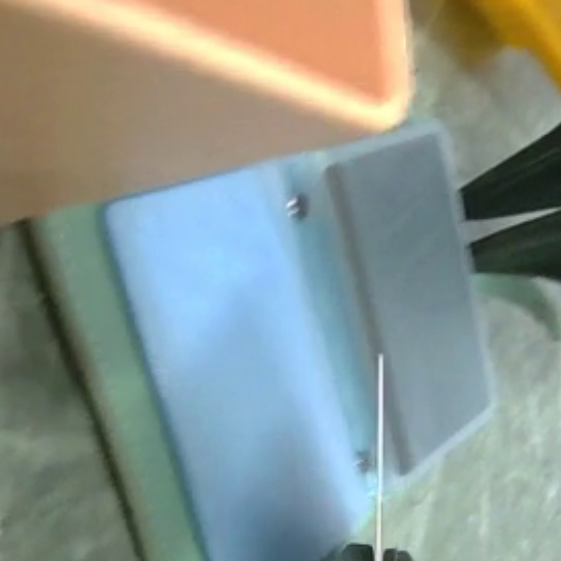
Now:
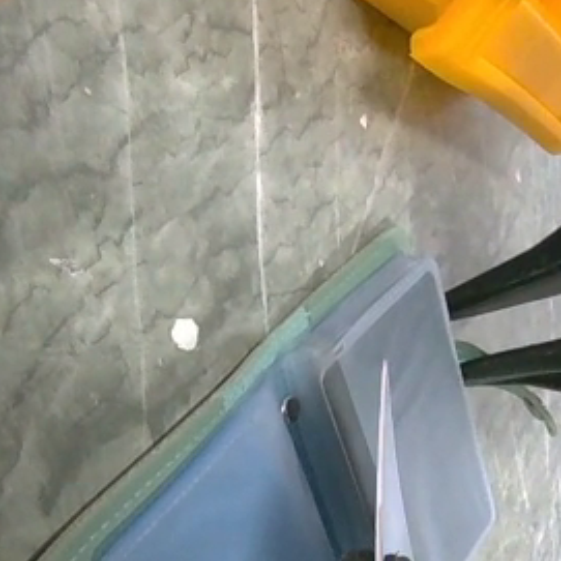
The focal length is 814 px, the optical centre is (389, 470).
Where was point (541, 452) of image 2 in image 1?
[556, 410]
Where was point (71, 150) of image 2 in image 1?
out of view
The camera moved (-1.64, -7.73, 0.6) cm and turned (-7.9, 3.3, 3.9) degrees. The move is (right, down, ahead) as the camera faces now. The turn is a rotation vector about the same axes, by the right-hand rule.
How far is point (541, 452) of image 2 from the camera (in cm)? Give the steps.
In image 1: (556, 410)
Lens distortion: small
Without the rotation = (556, 410) rotated by (7.9, -3.3, -3.9) degrees = (502, 287)
Disparity in y = 287 - 452 = -165 px
Pixels from centre = 287 - 470 = -183 px
Depth = (focal length · move down - pixels from centre · move ahead) / disparity = (814 · (-7.73) - (-183) · 0.6) / (-165) = (-6292.22 - (-109.8)) / (-165) = -6182.42 / (-165) = 37.5 cm
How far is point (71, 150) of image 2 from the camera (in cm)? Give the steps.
In image 1: out of view, so can't triangulate
Estimated depth ≈ 13.4 cm
